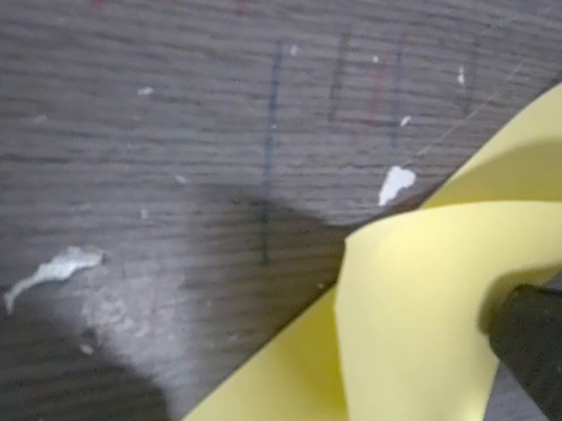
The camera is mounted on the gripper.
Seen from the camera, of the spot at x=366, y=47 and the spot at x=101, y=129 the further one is the spot at x=366, y=47.
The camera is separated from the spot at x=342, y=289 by 11.9 cm.
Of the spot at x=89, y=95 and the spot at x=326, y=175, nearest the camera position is the spot at x=89, y=95.
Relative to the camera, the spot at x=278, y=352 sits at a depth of 11.1 cm.
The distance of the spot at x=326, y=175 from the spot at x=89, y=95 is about 5.2 cm.
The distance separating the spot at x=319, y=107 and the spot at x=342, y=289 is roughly 3.8 cm.
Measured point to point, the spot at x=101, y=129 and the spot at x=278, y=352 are 5.8 cm apart.
